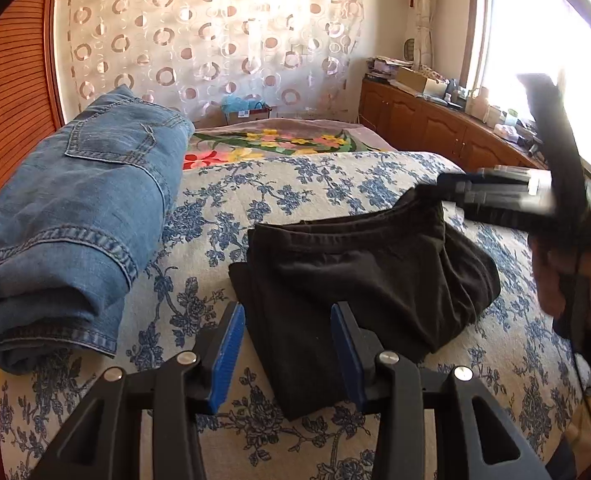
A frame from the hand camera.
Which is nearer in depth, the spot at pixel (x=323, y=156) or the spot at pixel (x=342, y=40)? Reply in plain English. That would be the spot at pixel (x=323, y=156).
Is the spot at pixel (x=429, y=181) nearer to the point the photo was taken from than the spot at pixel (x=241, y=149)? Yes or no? Yes.
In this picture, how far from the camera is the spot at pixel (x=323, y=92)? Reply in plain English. The camera is 1835 millimetres from the spot at pixel (x=323, y=92).
